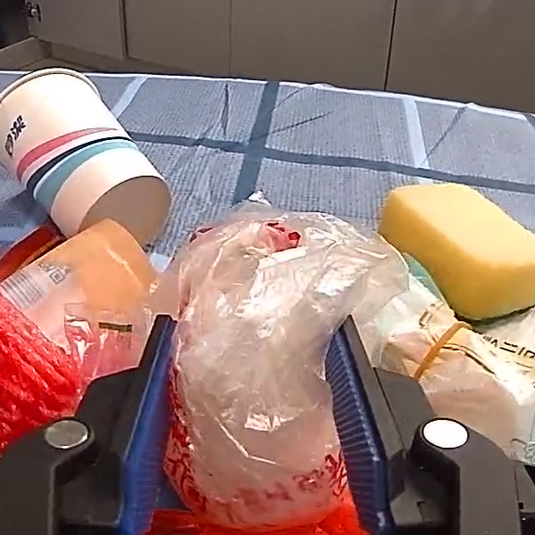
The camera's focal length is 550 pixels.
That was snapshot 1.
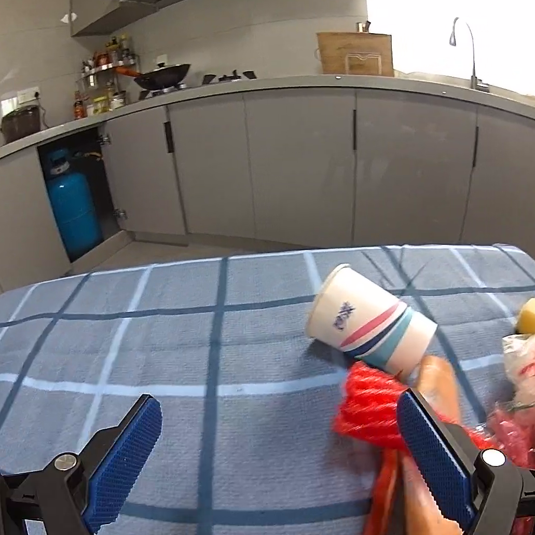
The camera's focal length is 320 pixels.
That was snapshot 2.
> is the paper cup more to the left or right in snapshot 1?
Left
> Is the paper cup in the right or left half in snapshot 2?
Right
